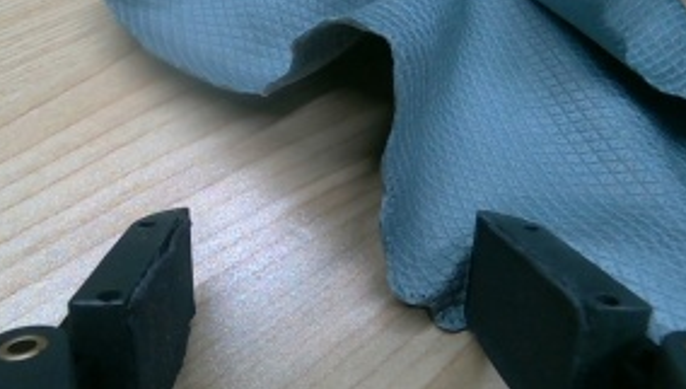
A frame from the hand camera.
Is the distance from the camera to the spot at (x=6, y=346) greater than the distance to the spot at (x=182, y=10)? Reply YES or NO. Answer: NO
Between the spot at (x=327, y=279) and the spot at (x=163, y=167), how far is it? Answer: 4.8 centimetres
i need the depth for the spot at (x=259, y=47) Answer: 13.5 centimetres
